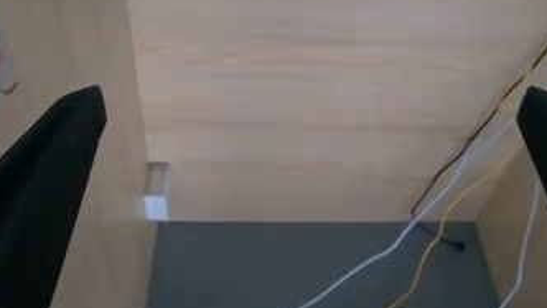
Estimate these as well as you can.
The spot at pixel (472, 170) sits one thousand eighty-nine millimetres from the camera.
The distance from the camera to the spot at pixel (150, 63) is eight hundred thirty-four millimetres.
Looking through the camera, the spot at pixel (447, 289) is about one thousand one hundred twenty-seven millimetres away.
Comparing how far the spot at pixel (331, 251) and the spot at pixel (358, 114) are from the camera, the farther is the spot at pixel (331, 251).
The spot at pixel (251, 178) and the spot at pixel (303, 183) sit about one hundred nine millimetres from each other.
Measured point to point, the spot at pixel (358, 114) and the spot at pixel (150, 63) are three hundred sixty-six millimetres apart.
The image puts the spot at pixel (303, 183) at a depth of one thousand one hundred two millimetres.
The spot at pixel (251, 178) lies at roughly one thousand seventy-six millimetres from the camera.
